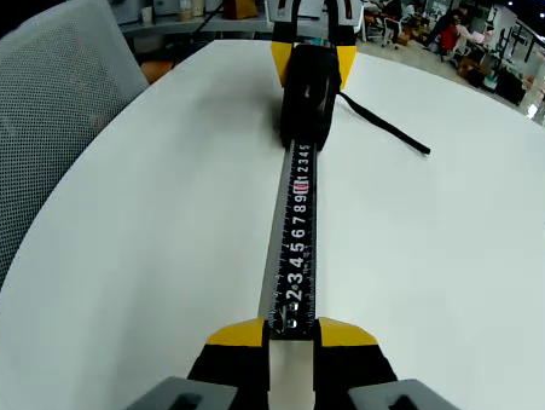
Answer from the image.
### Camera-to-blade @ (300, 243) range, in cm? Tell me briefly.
Close to 15.2 centimeters.

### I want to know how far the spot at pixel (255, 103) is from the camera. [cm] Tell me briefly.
Close to 29.2 centimeters.

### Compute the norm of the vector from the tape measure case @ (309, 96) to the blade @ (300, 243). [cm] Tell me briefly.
Close to 12.4 centimeters.

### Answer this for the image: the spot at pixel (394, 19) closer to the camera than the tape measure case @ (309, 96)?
No.

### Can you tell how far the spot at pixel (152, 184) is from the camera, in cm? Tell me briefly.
Roughly 20.1 centimeters from the viewpoint.

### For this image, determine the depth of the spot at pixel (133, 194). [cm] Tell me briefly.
Depth: 19.4 centimeters.

